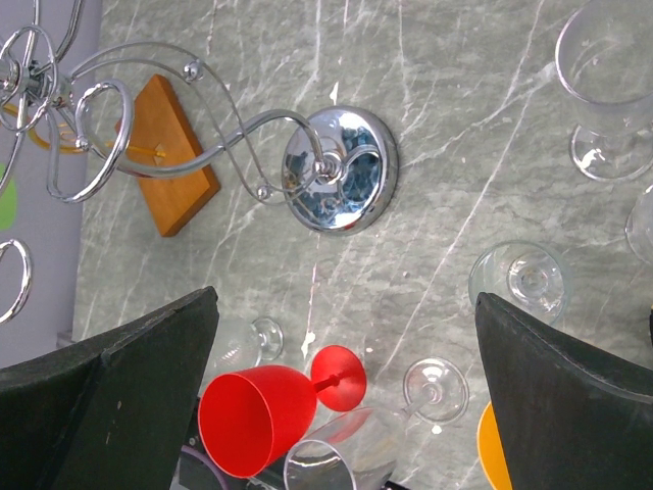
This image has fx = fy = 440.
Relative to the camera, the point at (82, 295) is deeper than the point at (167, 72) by 124 millimeters.
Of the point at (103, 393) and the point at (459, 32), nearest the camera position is the point at (103, 393).
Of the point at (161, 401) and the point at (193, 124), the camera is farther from the point at (193, 124).
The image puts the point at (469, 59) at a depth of 430 millimeters.
